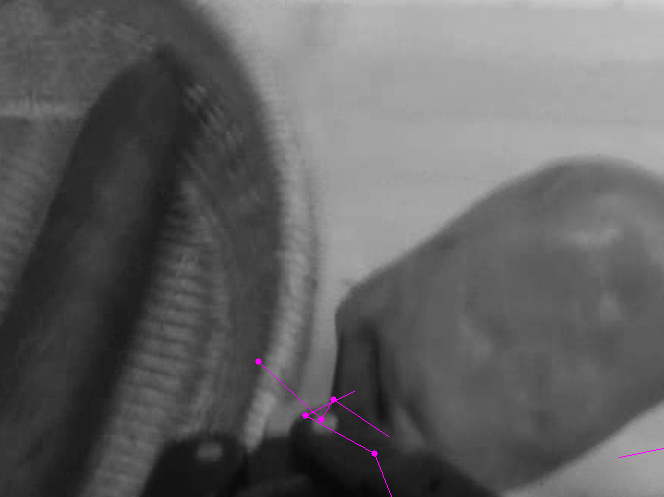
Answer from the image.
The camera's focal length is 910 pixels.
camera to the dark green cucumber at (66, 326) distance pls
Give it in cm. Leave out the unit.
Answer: 26.7
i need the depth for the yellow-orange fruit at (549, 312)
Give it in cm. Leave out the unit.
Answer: 15.8
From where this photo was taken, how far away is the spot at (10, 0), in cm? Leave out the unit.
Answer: 33.5
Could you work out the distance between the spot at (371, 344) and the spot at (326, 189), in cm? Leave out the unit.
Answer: 14.9
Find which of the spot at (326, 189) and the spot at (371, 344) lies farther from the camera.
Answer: spot at (326, 189)
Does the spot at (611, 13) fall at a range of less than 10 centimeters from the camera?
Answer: no
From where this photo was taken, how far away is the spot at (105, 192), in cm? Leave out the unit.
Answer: 28.7
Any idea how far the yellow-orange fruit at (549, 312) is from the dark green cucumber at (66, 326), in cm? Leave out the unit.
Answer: 15.8
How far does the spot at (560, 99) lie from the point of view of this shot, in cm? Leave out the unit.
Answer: 30.8
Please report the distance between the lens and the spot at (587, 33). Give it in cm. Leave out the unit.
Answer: 31.3
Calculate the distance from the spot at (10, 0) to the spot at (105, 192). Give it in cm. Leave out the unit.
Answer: 9.7
